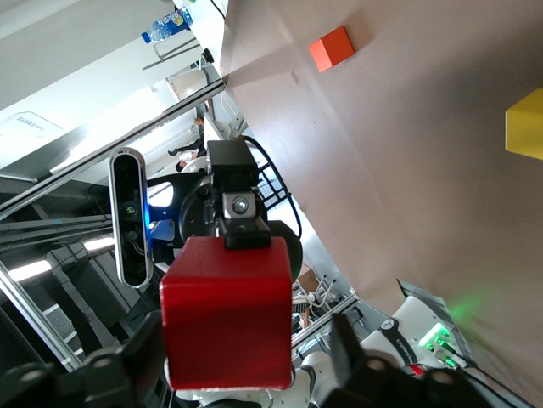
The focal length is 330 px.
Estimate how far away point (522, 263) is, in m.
0.49
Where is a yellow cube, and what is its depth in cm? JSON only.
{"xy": [524, 115], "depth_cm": 31.1}
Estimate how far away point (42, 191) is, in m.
1.24
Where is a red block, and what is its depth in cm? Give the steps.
Pixel: (225, 299)
Endpoints: (226, 250), (226, 388)
Span in pixels = 388 - 250 = 138 px
True span: about 5.7 cm
Distance = focal length * true span / span in pixels = 330 * 5.7 / 138 = 13.6 cm
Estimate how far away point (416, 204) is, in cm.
64.9
